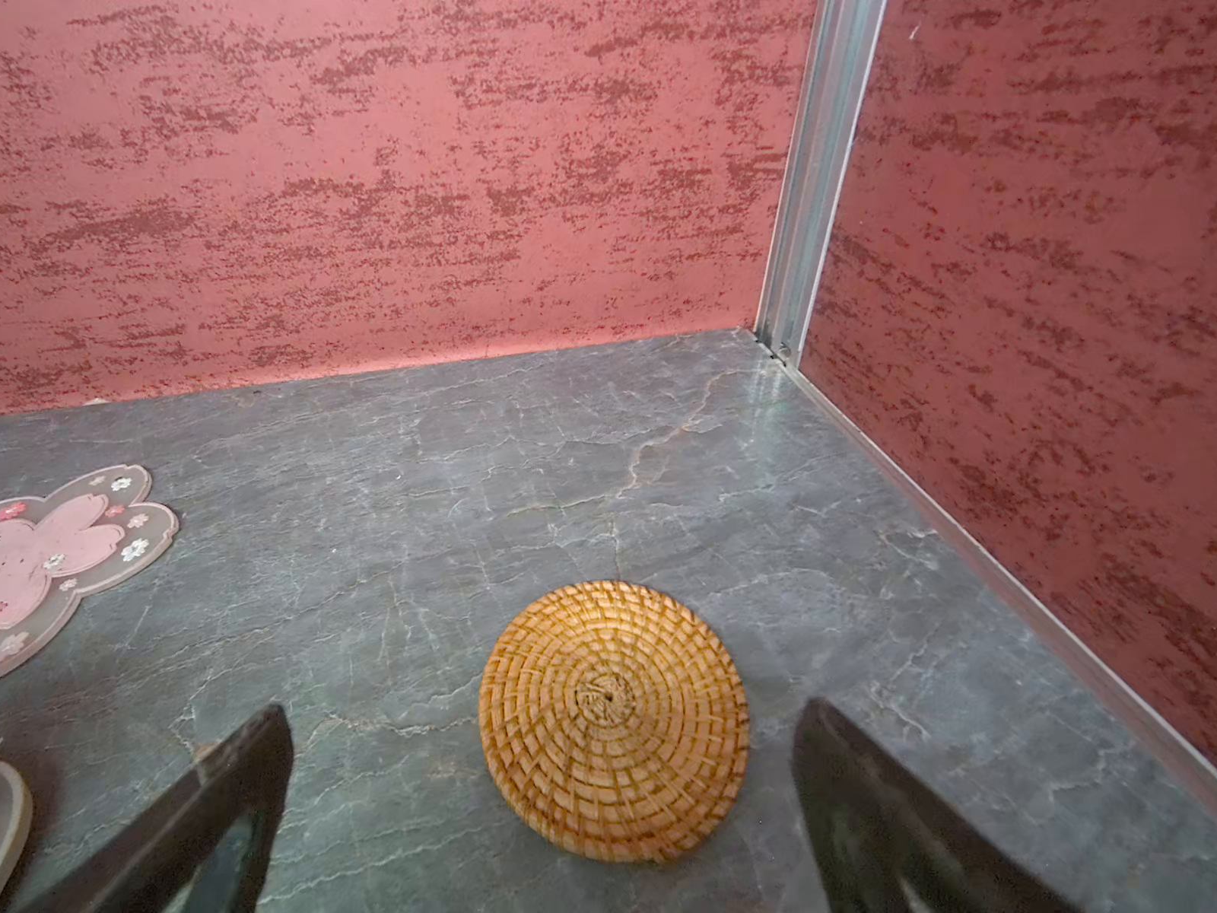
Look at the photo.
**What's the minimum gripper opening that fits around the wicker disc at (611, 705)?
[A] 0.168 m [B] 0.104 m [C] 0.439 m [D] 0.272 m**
B

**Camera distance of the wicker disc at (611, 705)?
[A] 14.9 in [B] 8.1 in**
B

